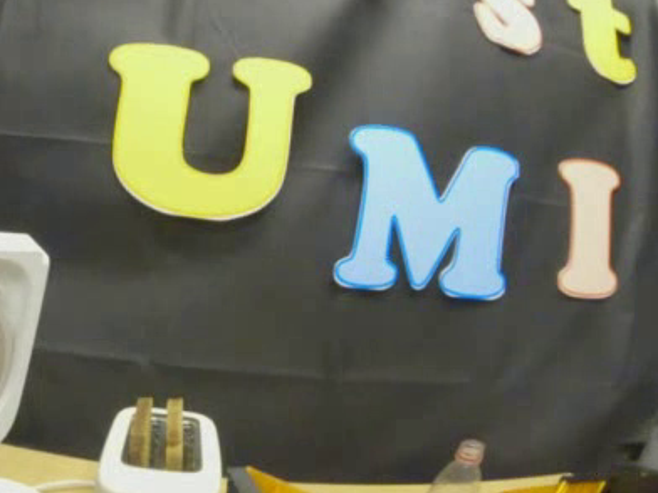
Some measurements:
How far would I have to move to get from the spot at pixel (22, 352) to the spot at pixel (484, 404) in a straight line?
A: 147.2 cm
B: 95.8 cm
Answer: B
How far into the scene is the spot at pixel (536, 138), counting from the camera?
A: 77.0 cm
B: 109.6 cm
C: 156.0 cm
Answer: B
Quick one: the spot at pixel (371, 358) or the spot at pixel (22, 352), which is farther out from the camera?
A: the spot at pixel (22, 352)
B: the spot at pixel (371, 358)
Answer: B
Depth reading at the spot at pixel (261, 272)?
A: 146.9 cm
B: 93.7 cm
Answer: B
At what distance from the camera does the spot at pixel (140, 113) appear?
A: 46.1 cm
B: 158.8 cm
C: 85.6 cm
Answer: C
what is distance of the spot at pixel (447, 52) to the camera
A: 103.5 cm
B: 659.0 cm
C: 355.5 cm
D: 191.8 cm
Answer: A
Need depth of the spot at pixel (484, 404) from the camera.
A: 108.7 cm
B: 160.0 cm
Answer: A
